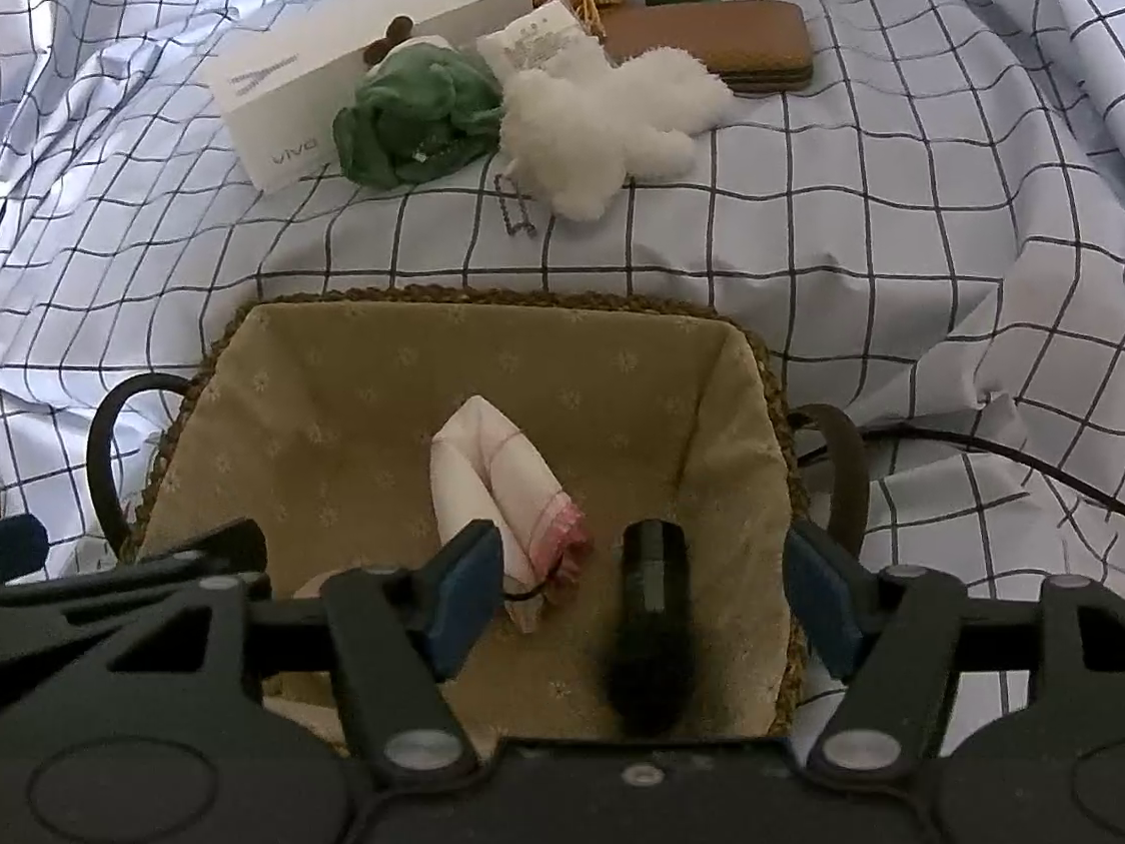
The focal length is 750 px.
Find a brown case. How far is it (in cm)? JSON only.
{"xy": [710, 44], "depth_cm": 35.3}
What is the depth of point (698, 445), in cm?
31.6
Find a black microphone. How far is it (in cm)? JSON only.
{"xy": [650, 625], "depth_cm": 27.7}
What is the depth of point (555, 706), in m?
0.266
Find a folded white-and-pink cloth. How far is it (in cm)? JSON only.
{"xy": [498, 484], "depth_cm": 26.7}
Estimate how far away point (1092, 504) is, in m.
0.290
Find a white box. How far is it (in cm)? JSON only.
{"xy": [349, 63], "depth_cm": 33.1}
